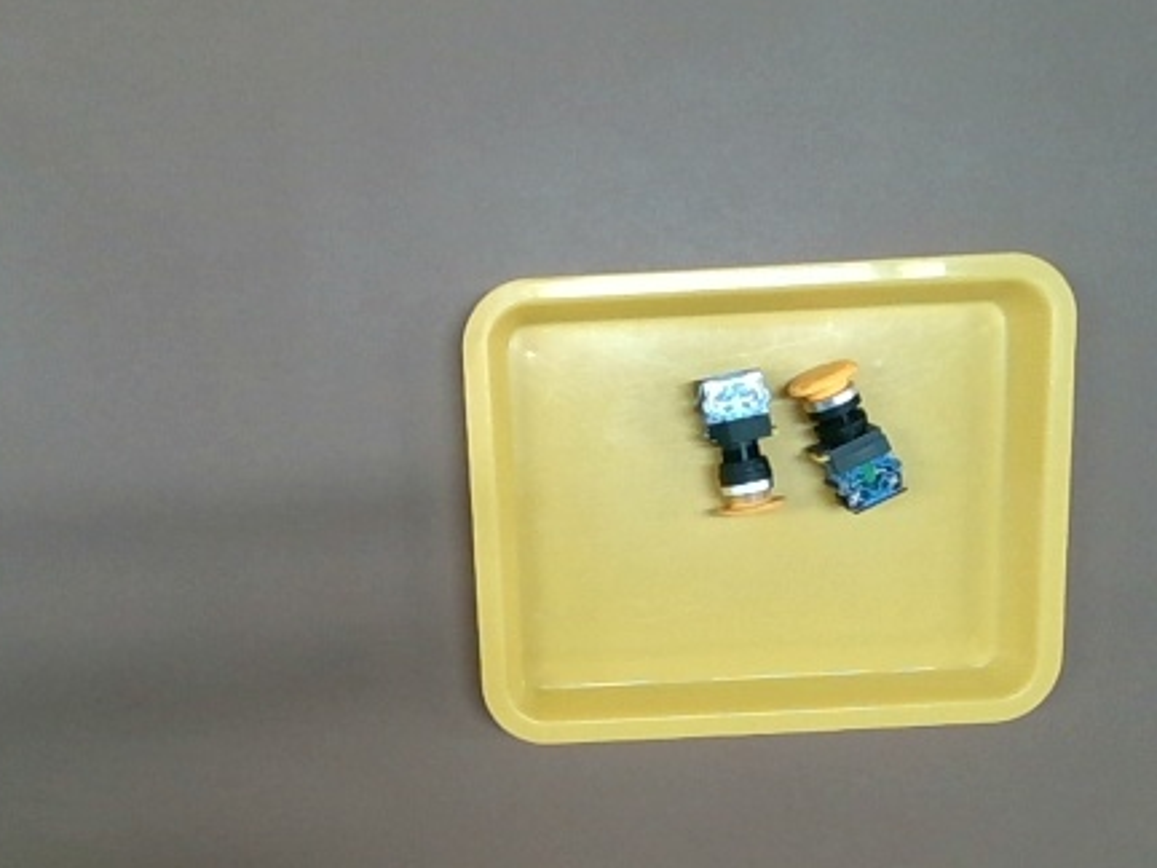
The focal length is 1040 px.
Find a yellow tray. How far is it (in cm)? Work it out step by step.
Location: (654, 617)
Edge pixels: (474, 515), (1068, 484)
Span in the image = √((1068 − 474)² + (515 − 484)²) = 595 px
Physical span ≈ 33.2 cm
Distance from the camera = focal length × physical span ÷ span in the image = 1040 × 33.2 ÷ 595 = 58.0 cm
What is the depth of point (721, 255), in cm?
57.9
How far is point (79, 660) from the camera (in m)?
0.627
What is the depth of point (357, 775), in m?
0.636
